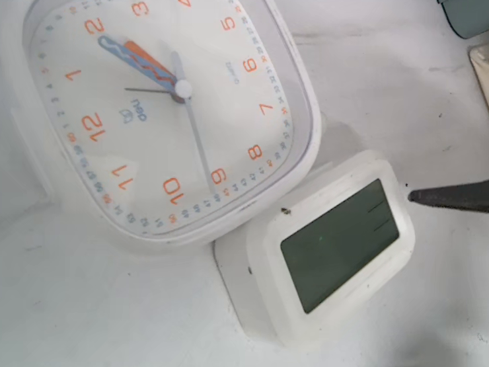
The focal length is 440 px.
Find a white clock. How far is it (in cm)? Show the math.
Location: (168, 118)
Endpoints: (28, 148), (290, 37)
Apparent size = √((290 − 28)² + (148 − 37)²) = 285 px
Physical size ≈ 9.2 cm
Distance from the camera = focal length × physical size / apparent size = 440 × 9.2 / 285 = 14.2 cm
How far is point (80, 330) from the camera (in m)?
0.146
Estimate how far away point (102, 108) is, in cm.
13.5
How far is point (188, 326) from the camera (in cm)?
16.9
